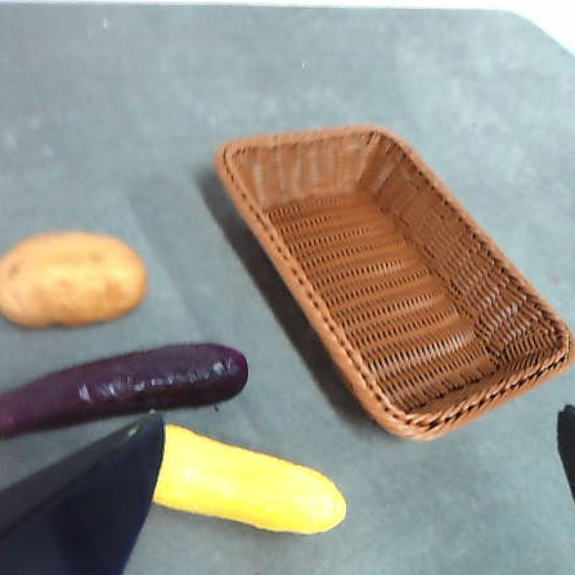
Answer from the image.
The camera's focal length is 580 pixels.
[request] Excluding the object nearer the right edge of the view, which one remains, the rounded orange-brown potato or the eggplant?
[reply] the rounded orange-brown potato
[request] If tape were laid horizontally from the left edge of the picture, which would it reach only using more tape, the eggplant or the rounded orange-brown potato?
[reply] the eggplant
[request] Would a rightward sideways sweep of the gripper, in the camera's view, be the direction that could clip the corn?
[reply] no
